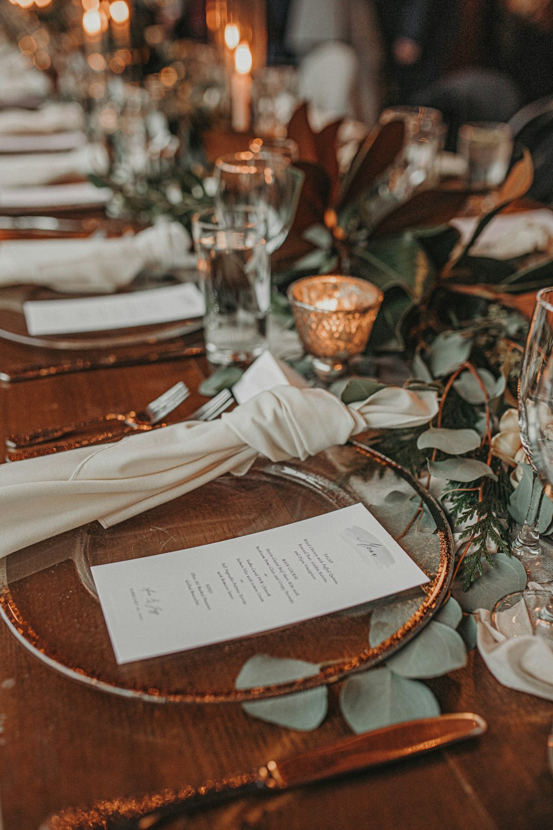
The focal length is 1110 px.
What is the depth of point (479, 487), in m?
0.830
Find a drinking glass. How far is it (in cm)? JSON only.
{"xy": [232, 288], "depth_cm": 102.0}
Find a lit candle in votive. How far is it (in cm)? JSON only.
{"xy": [241, 88], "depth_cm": 168.3}
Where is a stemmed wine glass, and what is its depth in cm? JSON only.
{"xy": [259, 192], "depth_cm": 116.1}
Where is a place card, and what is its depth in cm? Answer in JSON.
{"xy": [251, 584], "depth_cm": 74.1}
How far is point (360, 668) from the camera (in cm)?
68.9
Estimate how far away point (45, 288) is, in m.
1.173
